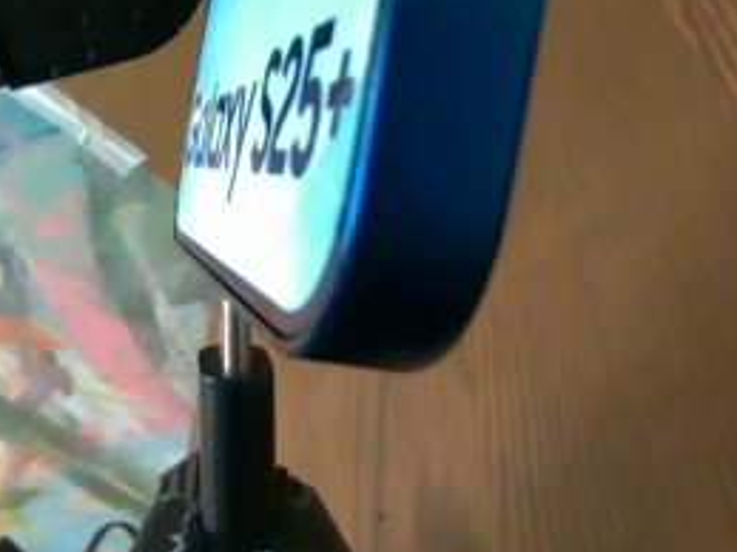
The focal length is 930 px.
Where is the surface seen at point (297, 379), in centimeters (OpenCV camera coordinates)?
(-5.1, 7.2, 64.9)

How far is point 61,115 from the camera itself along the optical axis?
2.963 ft

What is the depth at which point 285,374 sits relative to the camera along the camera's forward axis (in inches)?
26.32

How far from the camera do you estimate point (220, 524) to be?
0.269ft

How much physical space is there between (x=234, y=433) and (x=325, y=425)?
514mm

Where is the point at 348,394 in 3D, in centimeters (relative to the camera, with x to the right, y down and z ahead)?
(-1.5, 7.4, 59.4)

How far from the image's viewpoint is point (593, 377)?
45.0 centimetres

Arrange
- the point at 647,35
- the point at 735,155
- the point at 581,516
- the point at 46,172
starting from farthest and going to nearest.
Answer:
the point at 46,172
the point at 647,35
the point at 735,155
the point at 581,516

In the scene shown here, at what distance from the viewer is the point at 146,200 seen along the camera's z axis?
973mm

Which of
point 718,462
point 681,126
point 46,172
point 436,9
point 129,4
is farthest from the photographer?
point 46,172

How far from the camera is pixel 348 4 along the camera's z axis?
0.049 meters

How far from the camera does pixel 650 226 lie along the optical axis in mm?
481

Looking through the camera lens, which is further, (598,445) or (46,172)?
(46,172)

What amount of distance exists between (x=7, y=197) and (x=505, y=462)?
0.702m

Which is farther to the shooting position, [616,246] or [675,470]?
[616,246]

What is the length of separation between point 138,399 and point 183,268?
0.216 m

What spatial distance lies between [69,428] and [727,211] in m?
0.935

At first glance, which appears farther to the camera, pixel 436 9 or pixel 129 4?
pixel 129 4

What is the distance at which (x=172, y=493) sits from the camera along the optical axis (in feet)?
0.292

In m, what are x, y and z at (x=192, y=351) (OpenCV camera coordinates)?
(-0.213, 0.090, 1.097)

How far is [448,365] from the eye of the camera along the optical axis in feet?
1.758

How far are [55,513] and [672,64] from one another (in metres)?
1.054

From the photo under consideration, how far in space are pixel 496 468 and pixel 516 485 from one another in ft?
0.056
